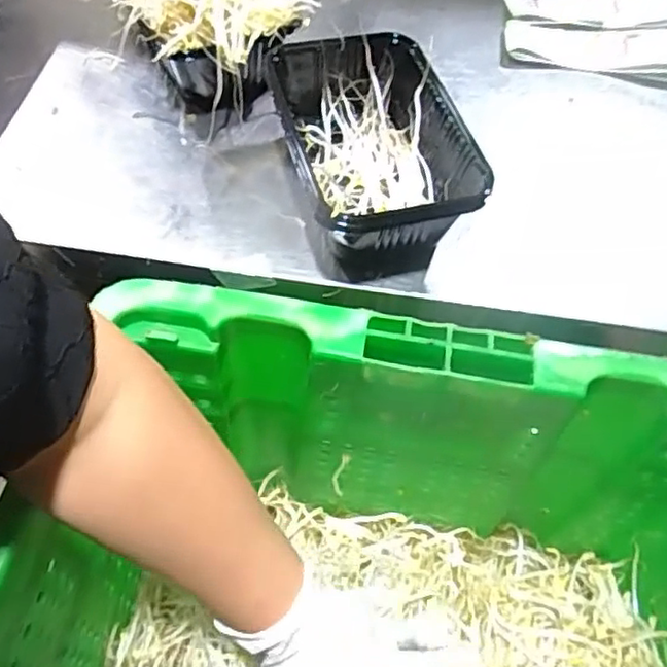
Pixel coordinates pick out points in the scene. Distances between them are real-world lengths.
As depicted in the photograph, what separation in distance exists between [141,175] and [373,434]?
0.893ft

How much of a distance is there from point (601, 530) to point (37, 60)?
0.61m

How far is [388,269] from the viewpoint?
477 millimetres

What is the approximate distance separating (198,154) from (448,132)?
0.20 metres

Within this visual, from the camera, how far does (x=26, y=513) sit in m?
0.30

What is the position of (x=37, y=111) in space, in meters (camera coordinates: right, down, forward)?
(-0.249, -0.187, 0.546)

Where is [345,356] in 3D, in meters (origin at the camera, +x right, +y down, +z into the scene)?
(0.006, 0.012, 0.357)

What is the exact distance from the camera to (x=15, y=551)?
11.67 inches

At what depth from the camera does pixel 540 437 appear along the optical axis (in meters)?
0.40

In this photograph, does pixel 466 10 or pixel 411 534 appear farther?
pixel 466 10

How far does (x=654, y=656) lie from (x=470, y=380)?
248mm

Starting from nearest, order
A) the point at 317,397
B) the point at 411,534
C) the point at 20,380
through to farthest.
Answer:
the point at 20,380 → the point at 317,397 → the point at 411,534

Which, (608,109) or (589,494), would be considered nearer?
(589,494)

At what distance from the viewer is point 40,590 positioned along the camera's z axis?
1.058 feet

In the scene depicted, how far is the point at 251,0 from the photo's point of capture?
51.3 cm

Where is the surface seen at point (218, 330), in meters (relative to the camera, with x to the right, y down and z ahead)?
(-0.064, -0.002, 0.367)

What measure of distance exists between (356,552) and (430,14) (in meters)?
0.49

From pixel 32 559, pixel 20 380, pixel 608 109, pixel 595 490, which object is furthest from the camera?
pixel 608 109

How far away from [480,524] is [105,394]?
1.148 feet

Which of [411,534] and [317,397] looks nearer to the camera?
[317,397]

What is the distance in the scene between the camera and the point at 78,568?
36.7cm

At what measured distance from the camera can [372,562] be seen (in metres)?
0.51

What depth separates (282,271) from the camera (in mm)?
473
